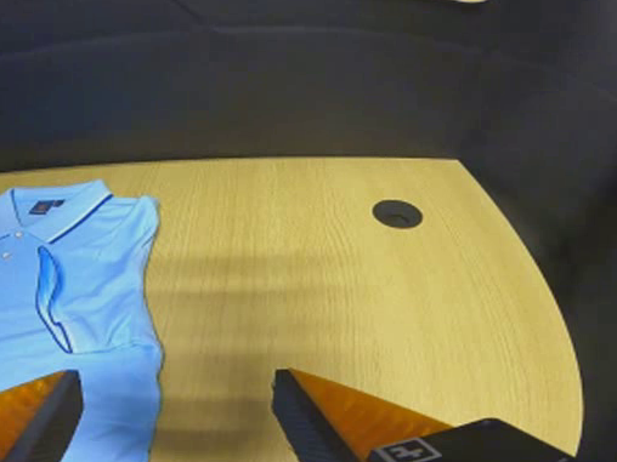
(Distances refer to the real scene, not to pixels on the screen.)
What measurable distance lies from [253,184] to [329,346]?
0.811 ft

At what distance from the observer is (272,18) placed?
0.32 metres

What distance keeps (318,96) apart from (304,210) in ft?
0.52

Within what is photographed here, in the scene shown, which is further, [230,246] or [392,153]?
[392,153]

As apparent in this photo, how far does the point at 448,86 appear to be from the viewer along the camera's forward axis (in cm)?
41.8

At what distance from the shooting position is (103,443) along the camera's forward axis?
18.3 centimetres

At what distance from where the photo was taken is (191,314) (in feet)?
0.95

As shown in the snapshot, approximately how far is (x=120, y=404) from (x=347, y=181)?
0.38 metres

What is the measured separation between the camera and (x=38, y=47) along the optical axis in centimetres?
26.6

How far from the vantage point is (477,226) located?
434 millimetres

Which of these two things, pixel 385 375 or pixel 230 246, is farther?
pixel 230 246

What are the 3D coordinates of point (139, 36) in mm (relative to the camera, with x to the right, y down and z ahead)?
(-151, -235, 300)

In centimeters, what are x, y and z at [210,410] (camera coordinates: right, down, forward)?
(-5.9, 14.5, 22.6)

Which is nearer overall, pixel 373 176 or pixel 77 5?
pixel 77 5

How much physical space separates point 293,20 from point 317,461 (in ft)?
1.30

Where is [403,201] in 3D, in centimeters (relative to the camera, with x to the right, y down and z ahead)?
(12.5, -4.1, 44.9)

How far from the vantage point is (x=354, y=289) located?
1.099 ft

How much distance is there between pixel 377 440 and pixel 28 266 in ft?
1.22

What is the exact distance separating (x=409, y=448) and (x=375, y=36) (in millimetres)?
410

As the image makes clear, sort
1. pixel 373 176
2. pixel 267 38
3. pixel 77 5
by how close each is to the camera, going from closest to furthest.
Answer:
1. pixel 77 5
2. pixel 267 38
3. pixel 373 176

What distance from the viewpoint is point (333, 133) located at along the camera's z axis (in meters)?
0.47

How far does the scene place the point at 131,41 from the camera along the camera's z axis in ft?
0.99

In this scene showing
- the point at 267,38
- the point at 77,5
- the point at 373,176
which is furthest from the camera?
the point at 373,176
